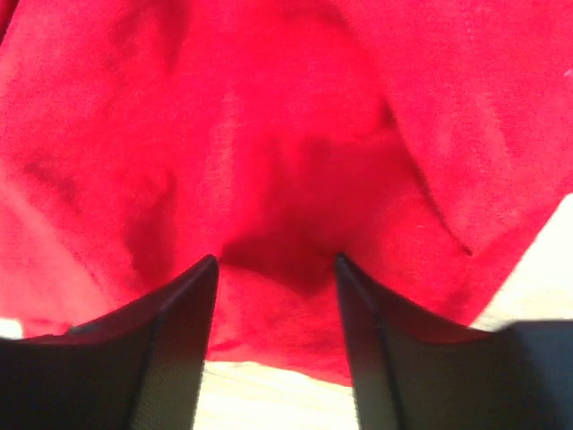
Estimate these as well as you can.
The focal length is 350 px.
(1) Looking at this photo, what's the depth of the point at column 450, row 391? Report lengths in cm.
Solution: 4.8 cm.
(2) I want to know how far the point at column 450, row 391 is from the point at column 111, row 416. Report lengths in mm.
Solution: 59 mm.
